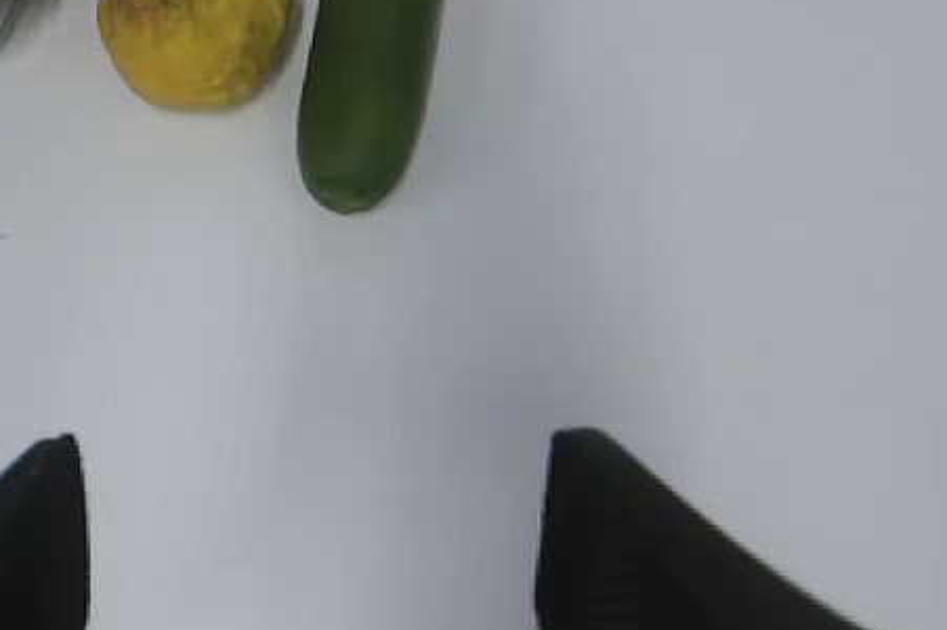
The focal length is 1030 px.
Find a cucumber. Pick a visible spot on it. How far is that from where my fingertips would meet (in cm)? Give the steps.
Where the fingertips would meet: pixel (314, 501), depth ≈ 12.1 cm
Cucumber: pixel (376, 24), depth ≈ 34.8 cm
Ahead = object depth - fingertip depth = 34.8 - 12.1 = 22.7 cm
Right of the fingertips ≈ 1.9 cm
Down from the fingertips ≈ -11.4 cm
Total distance = √(ahead² + right² + down²) = √(22.7² + 1.9² + (-11.4)²) = 25.5 cm
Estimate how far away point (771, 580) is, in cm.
8.8
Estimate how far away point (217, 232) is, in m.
0.368
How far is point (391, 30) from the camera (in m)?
0.348
